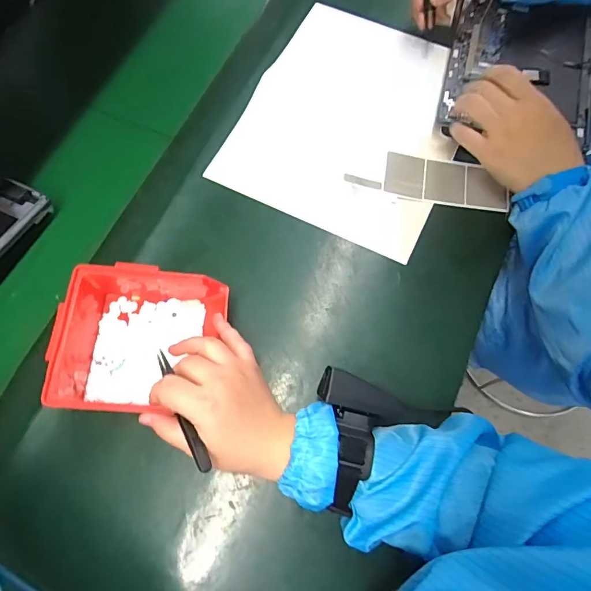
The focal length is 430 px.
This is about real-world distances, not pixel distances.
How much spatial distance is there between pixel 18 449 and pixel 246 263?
272 millimetres

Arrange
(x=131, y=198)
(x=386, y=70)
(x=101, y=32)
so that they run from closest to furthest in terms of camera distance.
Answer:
1. (x=131, y=198)
2. (x=386, y=70)
3. (x=101, y=32)

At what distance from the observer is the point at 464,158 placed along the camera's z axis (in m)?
0.472

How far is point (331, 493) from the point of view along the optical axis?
318 mm

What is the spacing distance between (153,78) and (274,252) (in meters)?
0.263

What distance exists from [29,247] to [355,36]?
45.9 cm

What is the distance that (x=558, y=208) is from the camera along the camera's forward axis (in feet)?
1.211

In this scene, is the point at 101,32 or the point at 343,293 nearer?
the point at 343,293

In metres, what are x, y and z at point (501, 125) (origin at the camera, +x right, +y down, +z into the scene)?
(0.196, -0.162, 0.406)

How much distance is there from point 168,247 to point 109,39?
0.440 m

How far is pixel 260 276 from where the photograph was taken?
1.491 ft

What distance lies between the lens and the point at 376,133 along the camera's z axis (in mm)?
496

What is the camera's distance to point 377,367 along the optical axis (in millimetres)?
414

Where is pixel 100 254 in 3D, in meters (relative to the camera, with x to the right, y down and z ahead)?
(-0.201, -0.043, 0.440)

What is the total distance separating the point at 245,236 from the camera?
0.464 meters

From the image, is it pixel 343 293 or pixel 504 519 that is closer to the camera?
pixel 504 519

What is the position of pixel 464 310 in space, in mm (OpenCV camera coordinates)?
(168, 15, 421)

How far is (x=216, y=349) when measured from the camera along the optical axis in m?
0.350

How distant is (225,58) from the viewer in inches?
20.36

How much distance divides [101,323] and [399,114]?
1.320ft

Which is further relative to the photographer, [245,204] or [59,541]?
[245,204]

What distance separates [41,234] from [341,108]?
1.203 ft

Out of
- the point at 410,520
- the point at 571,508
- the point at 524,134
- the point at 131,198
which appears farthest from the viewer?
the point at 131,198
